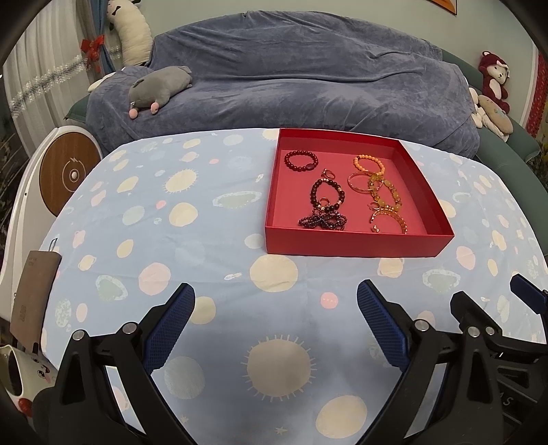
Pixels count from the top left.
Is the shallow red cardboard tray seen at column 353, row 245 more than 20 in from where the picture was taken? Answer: Nope
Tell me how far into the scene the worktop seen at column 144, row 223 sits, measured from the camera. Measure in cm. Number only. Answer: 28.6
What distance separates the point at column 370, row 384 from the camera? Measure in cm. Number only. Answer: 14.4
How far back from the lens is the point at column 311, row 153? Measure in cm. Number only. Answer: 37.5
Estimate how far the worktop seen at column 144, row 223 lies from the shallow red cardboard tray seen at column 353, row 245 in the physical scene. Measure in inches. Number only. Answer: 11.7
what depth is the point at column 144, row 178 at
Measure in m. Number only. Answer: 0.363
